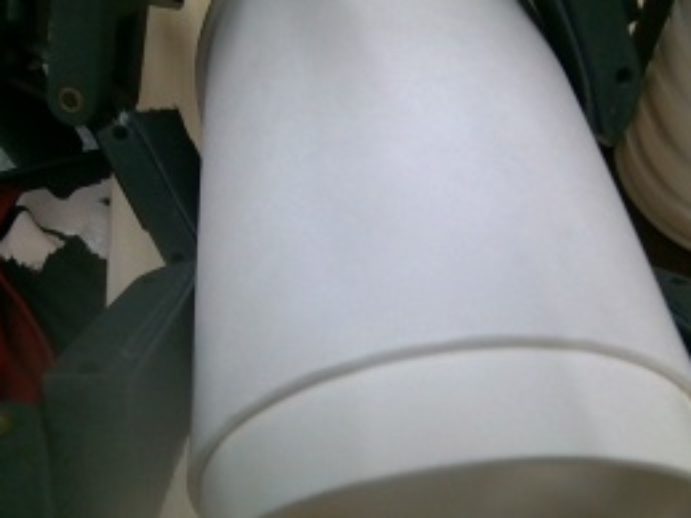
(1) How much farther off is the spot at pixel column 60, row 204 than the spot at pixel column 161, row 327? No need to be exact.
Solution: Roughly 26 centimetres.
(2) Now determine: the spot at pixel column 510, row 281 or the spot at pixel column 241, row 158, which is farther from the camera?
Solution: The spot at pixel column 241, row 158.
(3) Find the distance between the spot at pixel column 113, row 361 and the camera. No need to be exact.
Solution: Roughly 6 centimetres.
(4) what depth is the spot at pixel column 681, row 305 at
No need to be exact.
Solution: Roughly 7 centimetres.
(5) how far is it the spot at pixel column 510, row 281 to the spot at pixel column 681, row 305
No need to be exact.
Solution: Roughly 4 centimetres.
(6) Quick one: depth of the spot at pixel column 689, row 516? No need to be exact.
Solution: Roughly 6 centimetres.
